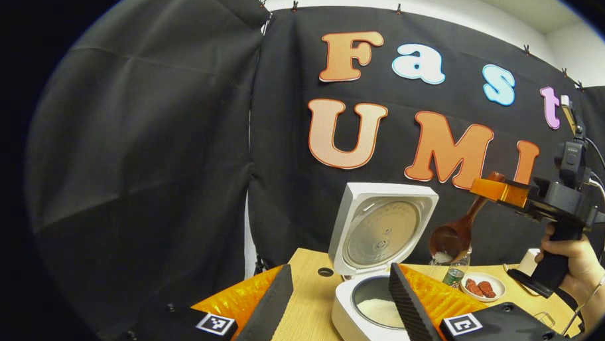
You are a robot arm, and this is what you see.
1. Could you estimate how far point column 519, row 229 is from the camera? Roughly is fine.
Looks like 57 centimetres.
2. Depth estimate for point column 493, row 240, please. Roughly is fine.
62 centimetres.
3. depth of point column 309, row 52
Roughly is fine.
About 83 centimetres.
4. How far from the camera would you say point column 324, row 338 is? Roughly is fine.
The depth is 34 centimetres.
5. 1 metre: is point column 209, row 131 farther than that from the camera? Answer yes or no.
no
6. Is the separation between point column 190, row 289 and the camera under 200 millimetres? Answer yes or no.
no
